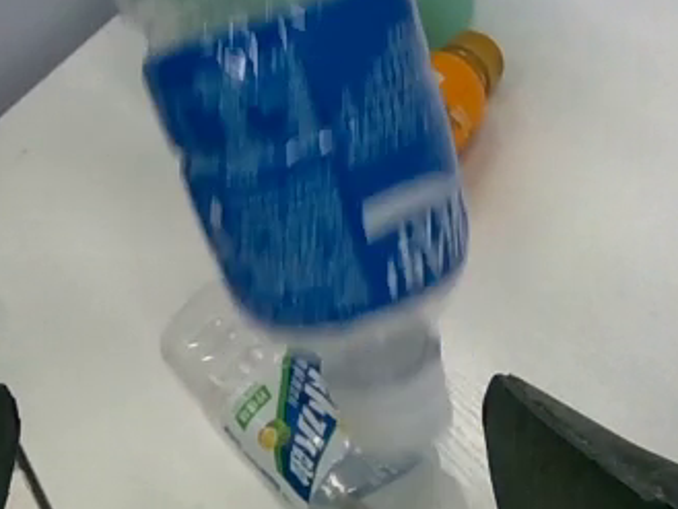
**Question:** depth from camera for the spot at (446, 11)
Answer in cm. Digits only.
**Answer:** 51.9

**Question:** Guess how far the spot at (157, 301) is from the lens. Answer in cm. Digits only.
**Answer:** 52.9

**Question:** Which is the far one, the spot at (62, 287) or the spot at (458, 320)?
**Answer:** spot at (62, 287)

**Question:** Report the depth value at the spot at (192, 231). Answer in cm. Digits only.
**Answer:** 55.2

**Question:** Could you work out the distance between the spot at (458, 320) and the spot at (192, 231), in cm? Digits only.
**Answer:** 20.5

